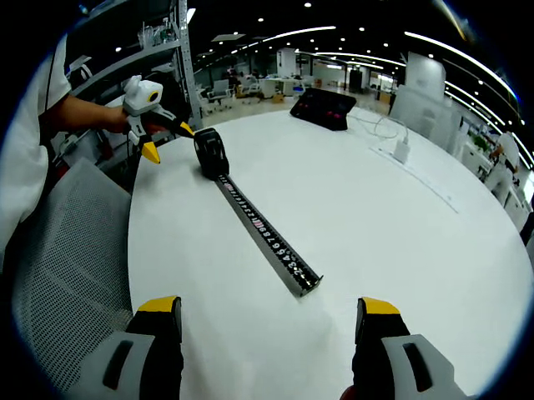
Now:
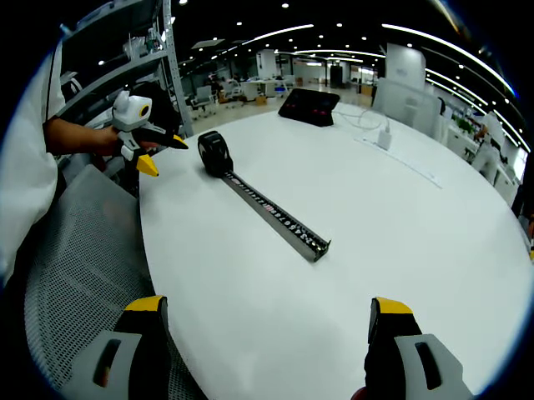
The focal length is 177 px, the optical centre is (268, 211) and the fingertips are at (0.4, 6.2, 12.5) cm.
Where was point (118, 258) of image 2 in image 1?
[105, 258]
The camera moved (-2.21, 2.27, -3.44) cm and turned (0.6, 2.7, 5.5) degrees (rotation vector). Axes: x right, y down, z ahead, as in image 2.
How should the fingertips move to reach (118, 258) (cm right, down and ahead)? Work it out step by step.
Match in image 1: (105, 258)
Lens distortion: too large to triangulate
Estimated depth ≈ 18.9 cm
Right of the camera ≈ -22.5 cm
Down from the camera ≈ 7.1 cm
From the fingertips = (right, down, depth) − fingertips = (-22.5, 7.1, 18.9) − (0.4, 6.2, 12.5) = (-22.9, 0.9, 6.4) cm
If I closed now, would that point be between the fingertips? no
